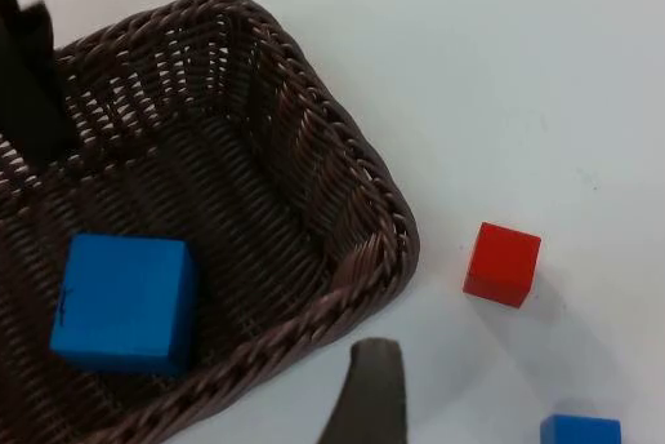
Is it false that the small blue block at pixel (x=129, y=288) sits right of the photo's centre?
yes
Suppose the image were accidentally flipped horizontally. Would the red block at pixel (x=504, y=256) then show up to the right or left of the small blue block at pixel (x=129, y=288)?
left
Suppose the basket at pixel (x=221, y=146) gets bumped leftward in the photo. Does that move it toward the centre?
no
